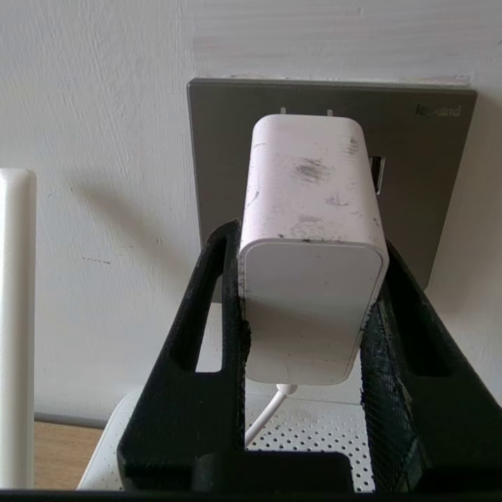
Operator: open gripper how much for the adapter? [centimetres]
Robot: 2.9
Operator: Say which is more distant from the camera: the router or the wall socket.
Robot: router
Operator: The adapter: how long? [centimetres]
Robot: 7.0
